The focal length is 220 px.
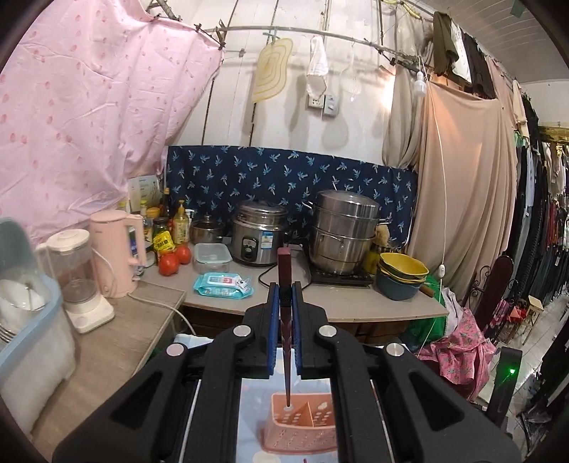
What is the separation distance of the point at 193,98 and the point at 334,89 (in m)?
0.82

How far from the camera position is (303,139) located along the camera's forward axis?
1.17 meters

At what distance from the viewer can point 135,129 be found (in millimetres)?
717

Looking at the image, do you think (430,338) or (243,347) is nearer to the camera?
(243,347)

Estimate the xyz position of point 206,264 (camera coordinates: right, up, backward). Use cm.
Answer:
(-29.3, -12.4, -77.4)

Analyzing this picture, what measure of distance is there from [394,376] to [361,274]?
93.0 centimetres

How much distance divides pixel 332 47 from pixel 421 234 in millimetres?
1276

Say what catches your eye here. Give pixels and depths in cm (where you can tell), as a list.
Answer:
- pink kettle (117,249): 48.6 cm
- dark red chopstick (285,278)
- rice cooker (258,235): 89.0 cm
- counter (356,303): 76.5 cm
- pink perforated utensil holder (302,424)

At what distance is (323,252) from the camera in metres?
0.88

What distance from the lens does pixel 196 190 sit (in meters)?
1.13

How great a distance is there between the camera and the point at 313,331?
0.08 metres

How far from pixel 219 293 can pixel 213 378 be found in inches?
26.69

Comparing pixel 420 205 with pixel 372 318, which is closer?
pixel 372 318

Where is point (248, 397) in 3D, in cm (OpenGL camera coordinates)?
(-7.7, -35.1, -36.1)

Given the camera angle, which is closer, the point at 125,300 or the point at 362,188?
the point at 125,300

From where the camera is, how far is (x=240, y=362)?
6.4cm

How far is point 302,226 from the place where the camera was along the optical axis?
1.21 metres

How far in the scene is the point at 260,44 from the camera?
0.97m
